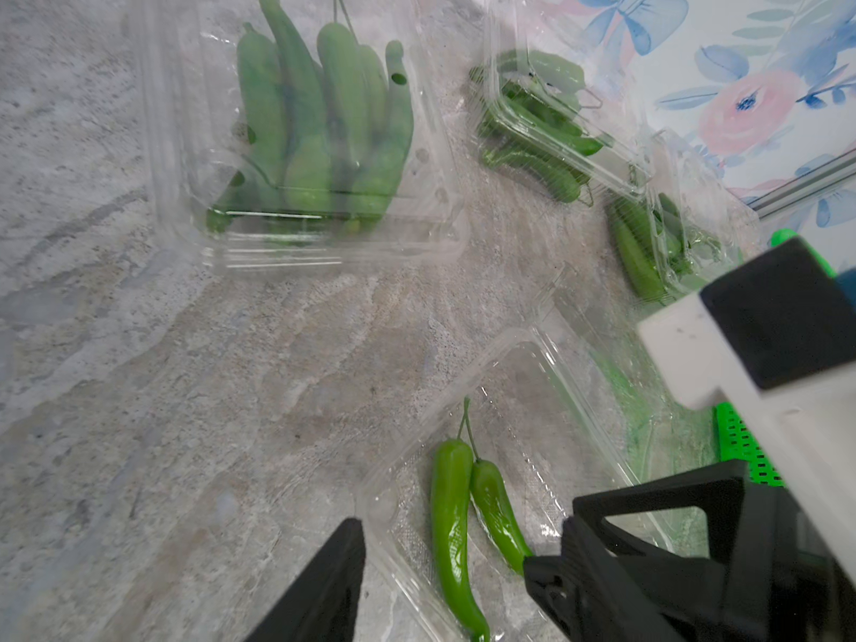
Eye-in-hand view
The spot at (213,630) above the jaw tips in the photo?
no
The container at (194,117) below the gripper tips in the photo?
no
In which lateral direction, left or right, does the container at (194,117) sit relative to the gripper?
left
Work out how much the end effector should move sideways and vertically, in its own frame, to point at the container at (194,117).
0.145 m to the left and 0.095 m up
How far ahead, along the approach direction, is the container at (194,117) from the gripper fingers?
about 0.158 m
